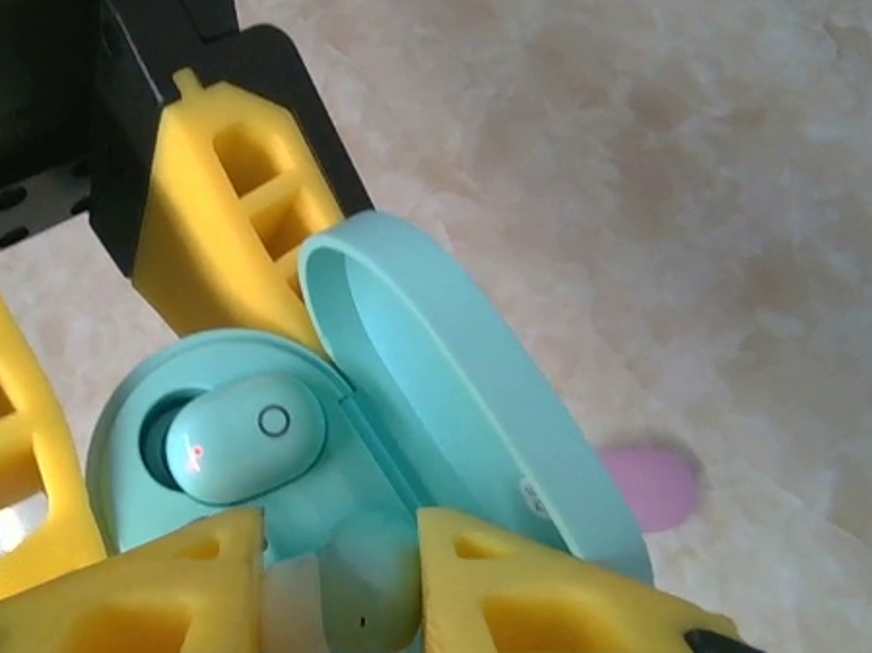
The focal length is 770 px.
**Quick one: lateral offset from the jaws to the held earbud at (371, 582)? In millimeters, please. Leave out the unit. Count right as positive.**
3

